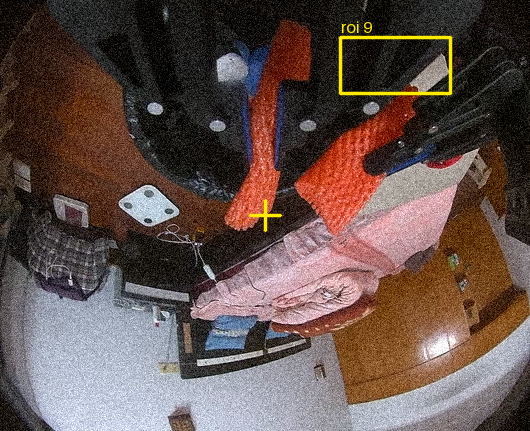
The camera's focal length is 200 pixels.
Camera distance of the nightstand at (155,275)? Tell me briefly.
Maybe 113.4 centimetres.
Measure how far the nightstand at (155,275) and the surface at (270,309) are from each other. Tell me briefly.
Approximately 96.7 centimetres.
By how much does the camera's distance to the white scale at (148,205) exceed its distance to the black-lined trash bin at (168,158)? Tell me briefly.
That's about 74.7 centimetres.
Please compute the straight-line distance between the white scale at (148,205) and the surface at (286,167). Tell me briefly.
Roughly 95.0 centimetres.
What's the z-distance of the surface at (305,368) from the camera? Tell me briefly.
Roughly 210.4 centimetres from the viewpoint.
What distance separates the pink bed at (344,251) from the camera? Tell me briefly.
Its depth is about 91.2 centimetres.
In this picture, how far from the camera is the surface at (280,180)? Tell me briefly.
I'd estimate 33.6 centimetres.
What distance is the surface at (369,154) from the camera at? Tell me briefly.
It's roughly 13.5 centimetres from the lens.
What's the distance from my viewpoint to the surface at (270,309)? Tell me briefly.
Somewhere near 157.7 centimetres.
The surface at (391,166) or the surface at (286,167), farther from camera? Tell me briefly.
I'd go with the surface at (286,167).
